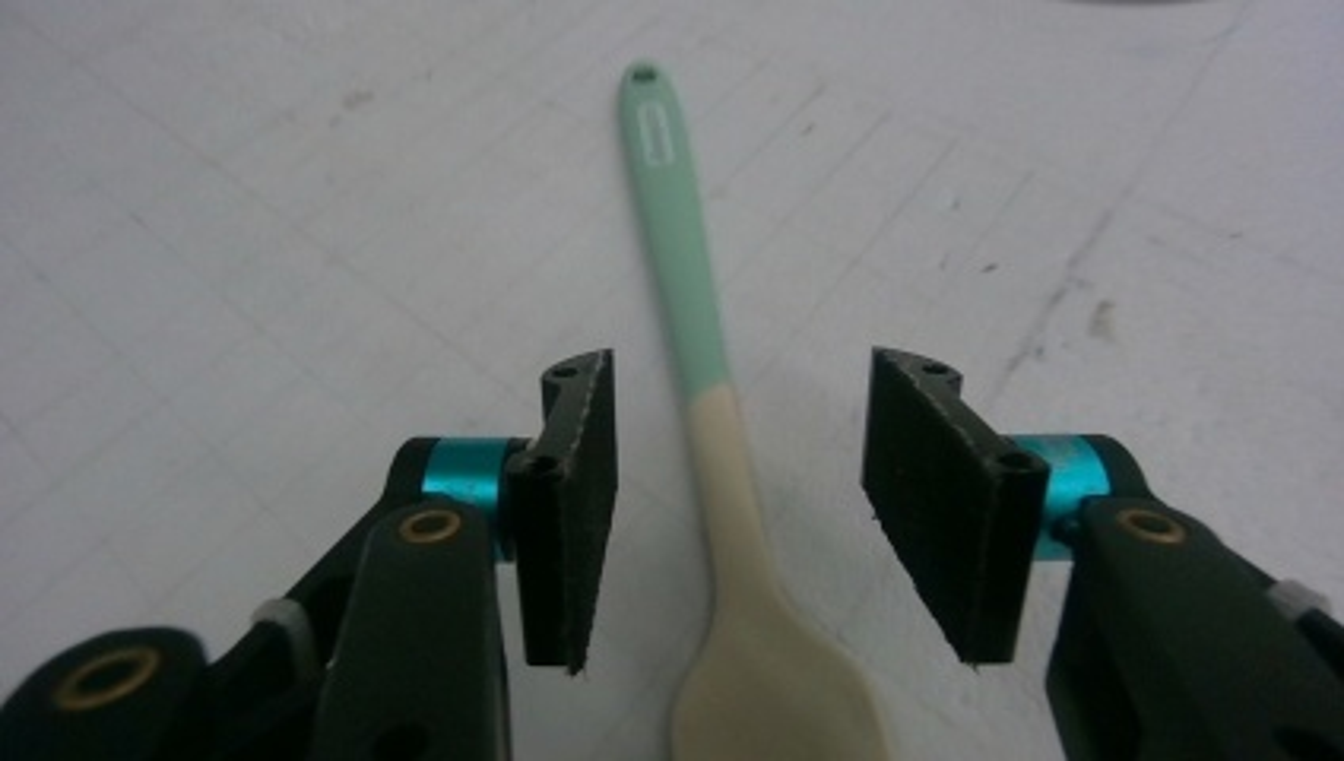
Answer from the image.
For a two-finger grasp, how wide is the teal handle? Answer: 0.5 inches
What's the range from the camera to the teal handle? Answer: 6.8 inches
